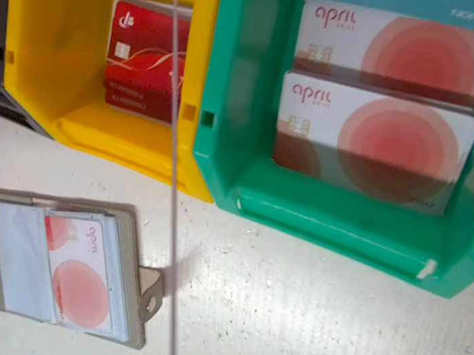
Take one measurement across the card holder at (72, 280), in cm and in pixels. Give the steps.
True size ≈ 10.4 cm
Opposite edges: (62, 326), (80, 199)
Size in pixels = √((80 − 62)² + (326 − 199)²) = 128 px
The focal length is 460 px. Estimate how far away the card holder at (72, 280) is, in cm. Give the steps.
Depth = focal length × true size / size in pixels = 460 × 10.4 / 128 = 37.4 cm
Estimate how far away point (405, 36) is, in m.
0.21
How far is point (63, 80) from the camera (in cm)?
28.2
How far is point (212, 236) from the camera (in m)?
0.30
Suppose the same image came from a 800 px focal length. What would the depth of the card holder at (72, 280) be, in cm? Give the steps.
Depth = focal length × true size / size in pixels = 800 × 10.4 / 128 = 65.0 cm
